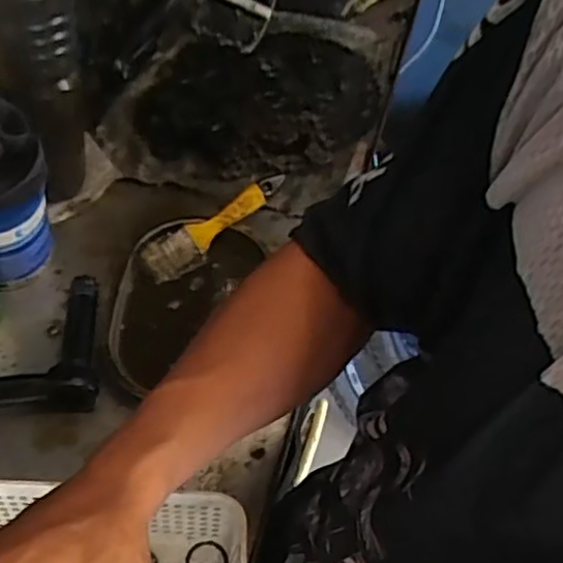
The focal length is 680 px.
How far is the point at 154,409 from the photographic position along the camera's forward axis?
1.087 ft

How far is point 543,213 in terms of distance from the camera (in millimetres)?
272

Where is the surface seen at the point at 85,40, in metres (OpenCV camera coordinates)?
(-0.223, -0.255, 0.803)

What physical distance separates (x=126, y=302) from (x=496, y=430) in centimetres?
45.8

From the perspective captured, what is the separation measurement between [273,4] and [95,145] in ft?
0.905

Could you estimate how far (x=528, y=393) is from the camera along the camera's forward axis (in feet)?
0.812

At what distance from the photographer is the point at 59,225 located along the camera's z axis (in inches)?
28.59

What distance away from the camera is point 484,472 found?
26.9cm

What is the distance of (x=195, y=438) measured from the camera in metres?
0.335

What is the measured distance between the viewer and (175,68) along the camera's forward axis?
0.885 meters

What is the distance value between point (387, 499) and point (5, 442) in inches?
15.34

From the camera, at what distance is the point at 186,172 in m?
0.777

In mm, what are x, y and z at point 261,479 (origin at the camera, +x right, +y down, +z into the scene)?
(-18, 176, 583)

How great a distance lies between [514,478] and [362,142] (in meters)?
0.618

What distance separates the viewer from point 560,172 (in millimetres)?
273

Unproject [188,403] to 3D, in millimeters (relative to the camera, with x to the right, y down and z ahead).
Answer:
(-48, 63, 341)
